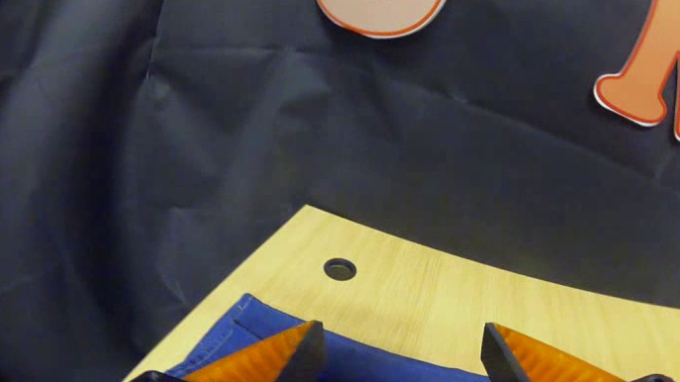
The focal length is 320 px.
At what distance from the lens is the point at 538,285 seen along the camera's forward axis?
0.549m

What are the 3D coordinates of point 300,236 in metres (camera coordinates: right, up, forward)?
(-0.082, -0.102, 0.630)

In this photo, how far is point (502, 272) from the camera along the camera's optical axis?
584 millimetres

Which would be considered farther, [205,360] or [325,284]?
[325,284]

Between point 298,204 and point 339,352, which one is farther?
point 298,204

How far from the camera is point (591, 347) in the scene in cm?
38.1

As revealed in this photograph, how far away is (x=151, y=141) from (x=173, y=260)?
35.9 cm

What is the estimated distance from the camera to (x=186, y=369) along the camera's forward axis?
31.3 cm

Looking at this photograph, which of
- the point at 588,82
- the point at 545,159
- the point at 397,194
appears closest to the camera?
the point at 588,82

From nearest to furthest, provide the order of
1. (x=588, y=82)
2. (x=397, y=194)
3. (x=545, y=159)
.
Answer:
(x=588, y=82), (x=545, y=159), (x=397, y=194)

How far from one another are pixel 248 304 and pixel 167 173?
422 mm

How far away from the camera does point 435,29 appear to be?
0.371 metres

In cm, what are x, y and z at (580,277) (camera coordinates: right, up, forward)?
(49.6, -21.3, 50.2)

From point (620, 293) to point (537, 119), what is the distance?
0.534 meters

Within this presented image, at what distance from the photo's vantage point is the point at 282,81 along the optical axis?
1.912ft

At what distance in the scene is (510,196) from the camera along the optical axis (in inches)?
18.60

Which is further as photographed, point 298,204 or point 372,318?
point 298,204

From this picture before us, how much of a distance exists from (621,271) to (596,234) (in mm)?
159

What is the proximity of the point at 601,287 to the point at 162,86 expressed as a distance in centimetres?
108.3

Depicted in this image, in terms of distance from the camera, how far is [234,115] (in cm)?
64.4

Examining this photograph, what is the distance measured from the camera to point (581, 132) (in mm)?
346

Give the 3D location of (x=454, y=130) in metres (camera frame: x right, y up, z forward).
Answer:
(0.173, 0.108, 0.454)

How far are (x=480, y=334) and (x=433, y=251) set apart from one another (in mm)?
235
